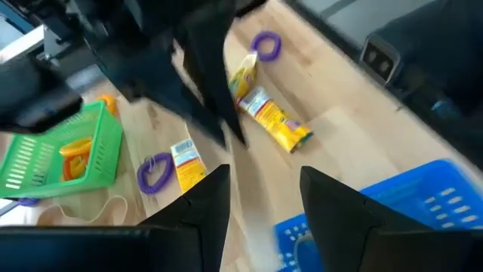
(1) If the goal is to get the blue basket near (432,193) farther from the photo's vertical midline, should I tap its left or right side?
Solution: Left.
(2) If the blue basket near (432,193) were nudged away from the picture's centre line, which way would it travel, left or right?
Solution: Right.
